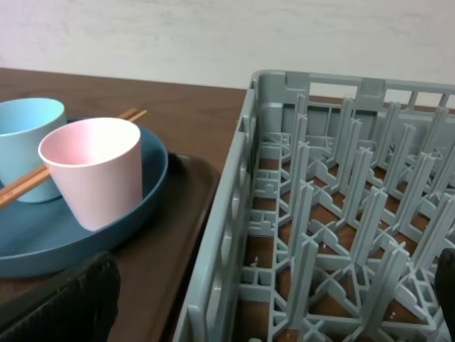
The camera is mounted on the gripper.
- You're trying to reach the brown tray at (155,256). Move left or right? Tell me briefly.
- My answer: left.
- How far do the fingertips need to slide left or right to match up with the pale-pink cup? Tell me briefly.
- 166 millimeters left to line up with the pale-pink cup.
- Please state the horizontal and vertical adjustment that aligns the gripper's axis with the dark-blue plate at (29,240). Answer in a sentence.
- Aligning the claw with the dark-blue plate at (29,240) in the tool frame takes 210 millimeters left and 111 millimeters down.
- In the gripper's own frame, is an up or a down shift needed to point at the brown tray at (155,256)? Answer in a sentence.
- For pointing at the brown tray at (155,256), the required vertical shift in the gripper's own frame is down.
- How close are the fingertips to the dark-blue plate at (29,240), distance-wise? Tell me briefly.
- Around 283 millimeters to the dark-blue plate.
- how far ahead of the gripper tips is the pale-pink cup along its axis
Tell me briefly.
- 202 millimeters ahead.
